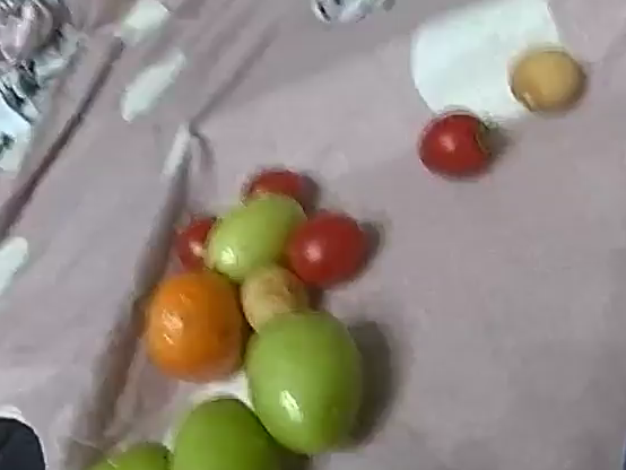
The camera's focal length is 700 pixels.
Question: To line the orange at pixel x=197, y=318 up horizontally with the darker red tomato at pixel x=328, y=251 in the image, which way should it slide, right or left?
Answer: Right

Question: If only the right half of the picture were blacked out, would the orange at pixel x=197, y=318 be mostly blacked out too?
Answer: No

